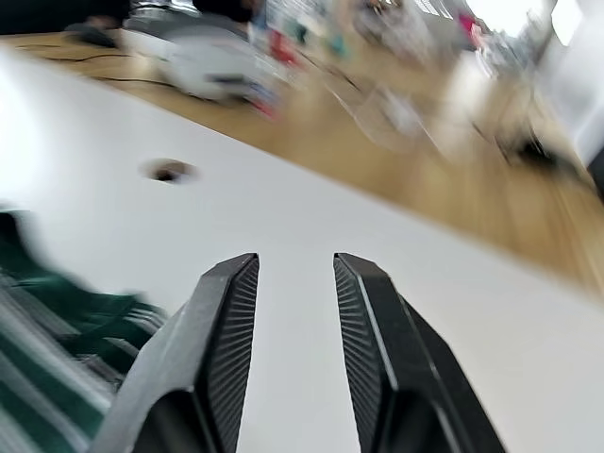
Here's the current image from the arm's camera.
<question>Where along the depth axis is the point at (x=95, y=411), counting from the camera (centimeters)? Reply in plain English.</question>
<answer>The camera is 14.9 centimeters from the point at (x=95, y=411).</answer>
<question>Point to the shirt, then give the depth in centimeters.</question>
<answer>(x=57, y=329), 17.3 centimeters</answer>
